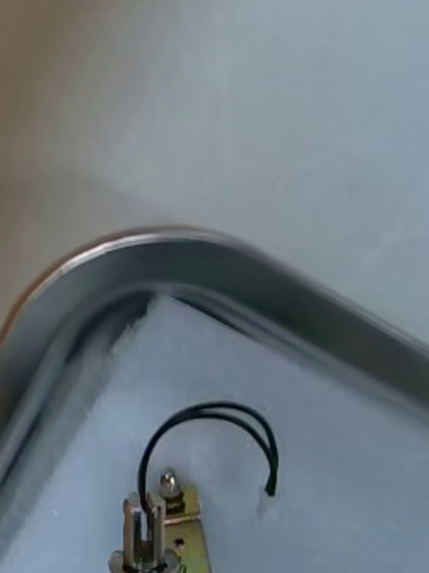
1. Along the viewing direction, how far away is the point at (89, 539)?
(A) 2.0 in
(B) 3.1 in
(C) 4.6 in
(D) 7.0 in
D
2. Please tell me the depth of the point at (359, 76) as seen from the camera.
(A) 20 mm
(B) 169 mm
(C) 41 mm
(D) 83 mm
B
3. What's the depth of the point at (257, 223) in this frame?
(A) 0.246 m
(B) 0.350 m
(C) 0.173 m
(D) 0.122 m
C
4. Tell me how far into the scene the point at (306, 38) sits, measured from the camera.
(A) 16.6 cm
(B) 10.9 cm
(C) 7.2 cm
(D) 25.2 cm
A
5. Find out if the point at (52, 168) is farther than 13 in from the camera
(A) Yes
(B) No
B
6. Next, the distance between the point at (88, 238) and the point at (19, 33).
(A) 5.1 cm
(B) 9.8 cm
A
